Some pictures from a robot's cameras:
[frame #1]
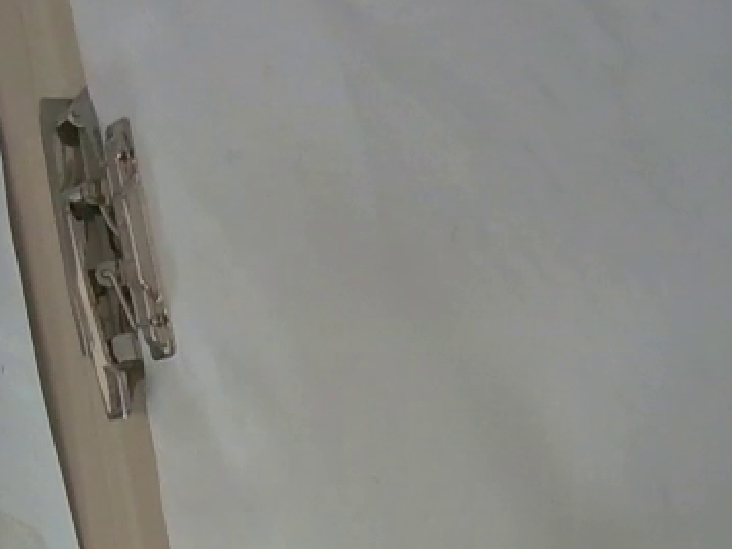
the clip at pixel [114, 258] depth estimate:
0.255 m.
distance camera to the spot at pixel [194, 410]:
0.238 m.
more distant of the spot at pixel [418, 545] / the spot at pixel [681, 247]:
The spot at pixel [418, 545].
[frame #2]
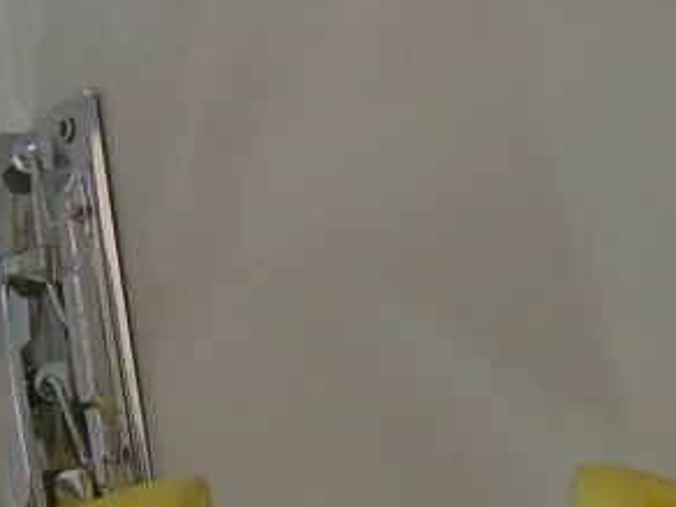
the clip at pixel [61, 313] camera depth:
0.196 m.
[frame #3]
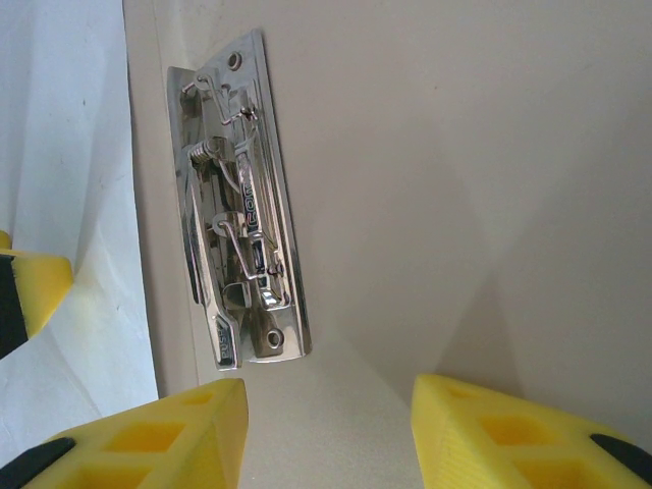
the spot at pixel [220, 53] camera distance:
0.133 m.
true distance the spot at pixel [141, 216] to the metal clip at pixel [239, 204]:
0.064 m.
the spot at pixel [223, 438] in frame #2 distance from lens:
0.167 m.
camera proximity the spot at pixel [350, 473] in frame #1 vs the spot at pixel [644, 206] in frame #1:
The spot at pixel [644, 206] in frame #1.
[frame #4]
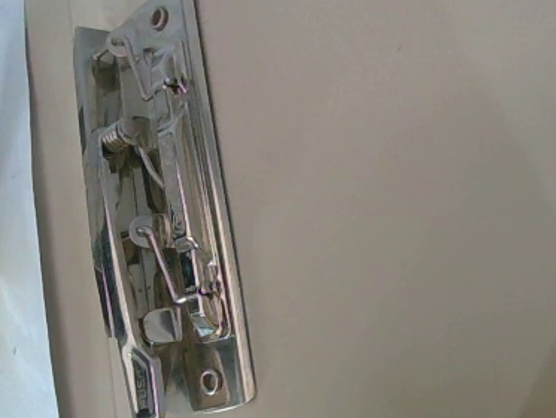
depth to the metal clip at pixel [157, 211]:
0.137 m.
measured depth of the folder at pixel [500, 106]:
0.094 m.
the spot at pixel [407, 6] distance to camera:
0.107 m.
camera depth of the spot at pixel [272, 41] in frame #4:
0.129 m.
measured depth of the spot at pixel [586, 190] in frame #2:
0.114 m.
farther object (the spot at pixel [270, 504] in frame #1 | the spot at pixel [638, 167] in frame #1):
The spot at pixel [270, 504] in frame #1.
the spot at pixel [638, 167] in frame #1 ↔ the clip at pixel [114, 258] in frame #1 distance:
0.165 m.
